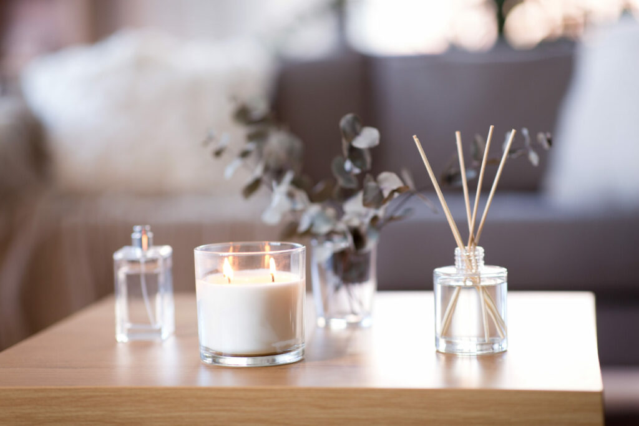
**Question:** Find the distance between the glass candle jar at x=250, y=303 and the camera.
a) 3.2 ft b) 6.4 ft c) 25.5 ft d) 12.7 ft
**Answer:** a

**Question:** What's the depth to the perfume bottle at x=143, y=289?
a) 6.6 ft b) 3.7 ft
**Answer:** b

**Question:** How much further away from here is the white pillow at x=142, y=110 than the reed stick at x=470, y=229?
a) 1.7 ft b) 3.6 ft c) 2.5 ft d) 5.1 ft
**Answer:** b

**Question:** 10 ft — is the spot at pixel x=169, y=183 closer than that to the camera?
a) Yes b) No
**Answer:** a

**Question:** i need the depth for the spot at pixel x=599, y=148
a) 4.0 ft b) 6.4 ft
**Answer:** b

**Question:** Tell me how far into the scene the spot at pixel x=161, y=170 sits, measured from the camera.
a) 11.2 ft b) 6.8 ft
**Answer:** b

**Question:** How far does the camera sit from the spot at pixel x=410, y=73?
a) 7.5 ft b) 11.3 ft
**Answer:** a

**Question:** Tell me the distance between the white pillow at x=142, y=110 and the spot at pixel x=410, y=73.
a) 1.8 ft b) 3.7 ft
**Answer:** a

